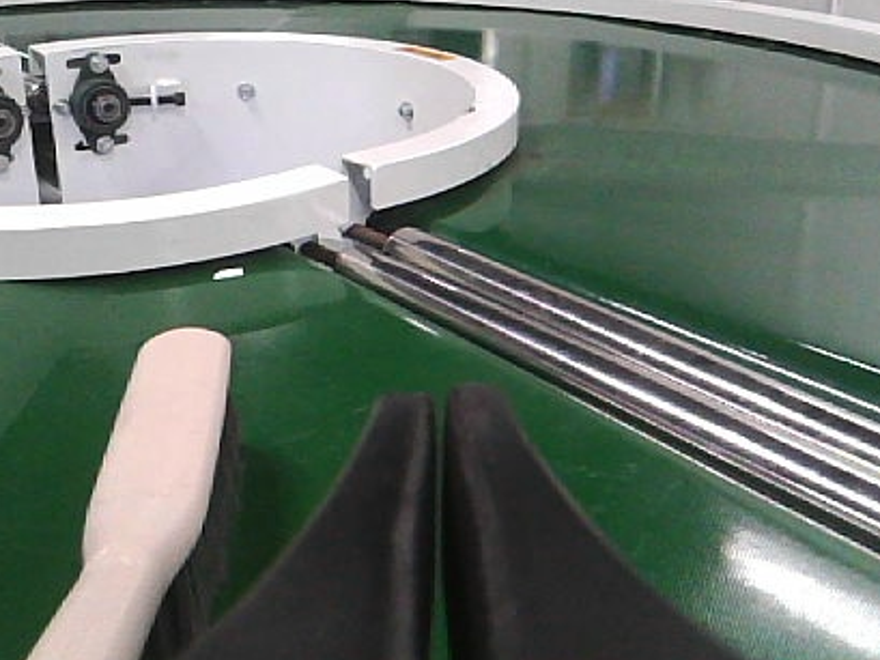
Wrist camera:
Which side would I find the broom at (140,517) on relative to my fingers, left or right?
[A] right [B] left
B
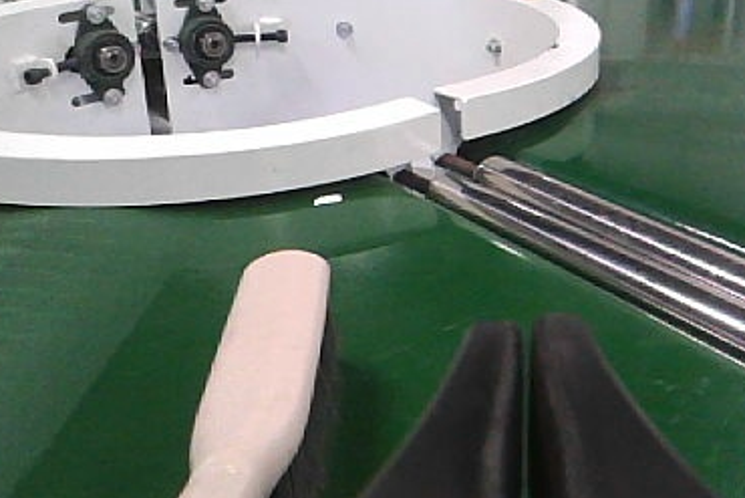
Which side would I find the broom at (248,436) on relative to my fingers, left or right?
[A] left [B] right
A
